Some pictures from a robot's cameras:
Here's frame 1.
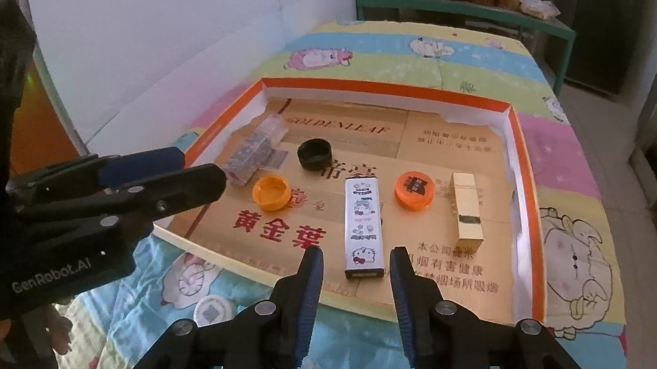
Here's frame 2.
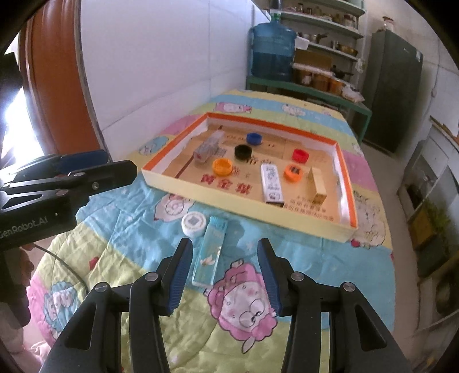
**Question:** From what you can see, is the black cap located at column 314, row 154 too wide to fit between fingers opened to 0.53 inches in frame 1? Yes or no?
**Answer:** Yes.

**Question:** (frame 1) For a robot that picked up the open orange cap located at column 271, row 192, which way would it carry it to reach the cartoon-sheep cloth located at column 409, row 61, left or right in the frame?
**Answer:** Right.

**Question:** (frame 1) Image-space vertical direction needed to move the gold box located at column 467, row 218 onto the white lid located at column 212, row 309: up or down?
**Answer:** Down.

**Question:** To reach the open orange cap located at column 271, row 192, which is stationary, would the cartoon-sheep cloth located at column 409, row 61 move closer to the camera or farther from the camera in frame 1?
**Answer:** Closer.

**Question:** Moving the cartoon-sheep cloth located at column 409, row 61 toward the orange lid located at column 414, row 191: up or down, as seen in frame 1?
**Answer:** Down.

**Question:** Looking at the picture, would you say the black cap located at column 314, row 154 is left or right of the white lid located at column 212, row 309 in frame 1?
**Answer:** Right.

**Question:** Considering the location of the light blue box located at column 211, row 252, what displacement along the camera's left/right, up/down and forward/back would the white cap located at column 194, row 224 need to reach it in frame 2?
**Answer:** 0.8 inches to the right / 1.1 inches down / 0.9 inches back.

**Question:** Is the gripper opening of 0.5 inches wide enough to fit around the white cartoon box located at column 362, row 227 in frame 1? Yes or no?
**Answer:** No.

